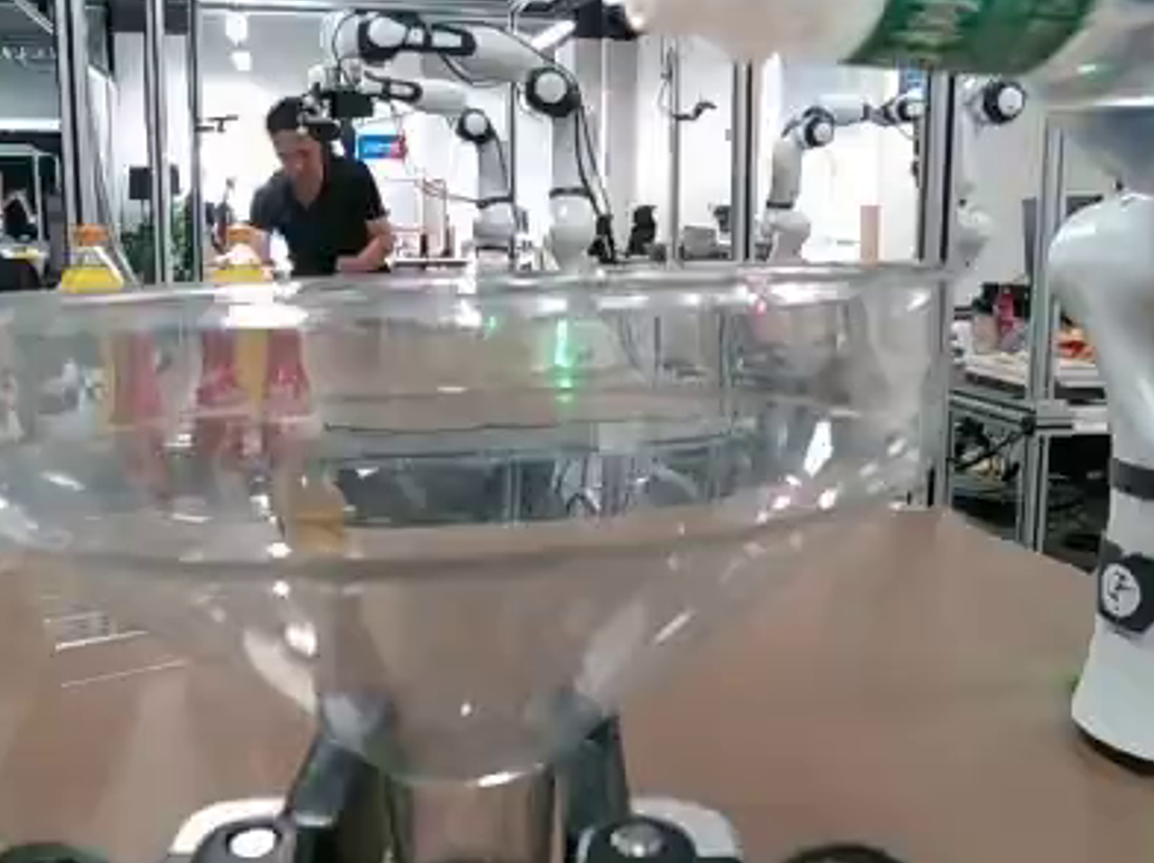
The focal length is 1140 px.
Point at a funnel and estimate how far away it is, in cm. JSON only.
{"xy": [456, 503], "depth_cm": 10.0}
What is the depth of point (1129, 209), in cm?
75.6
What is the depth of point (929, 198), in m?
1.649
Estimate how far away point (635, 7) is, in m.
0.227
